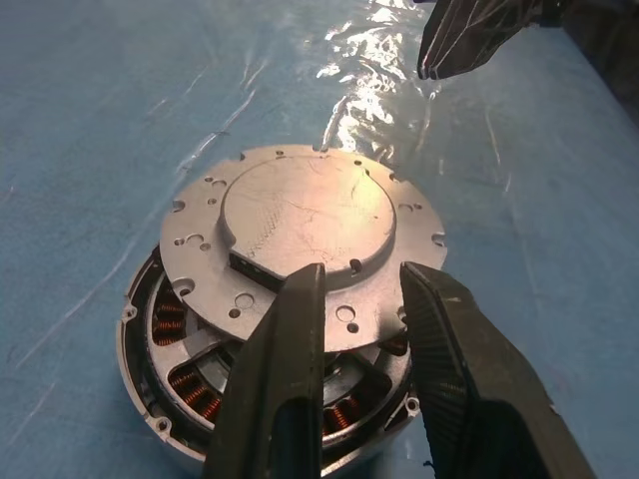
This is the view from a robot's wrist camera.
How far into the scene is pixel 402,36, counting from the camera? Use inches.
approximately 13.6 inches

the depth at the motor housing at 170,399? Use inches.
approximately 3.9 inches

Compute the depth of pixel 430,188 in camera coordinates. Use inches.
approximately 8.5 inches

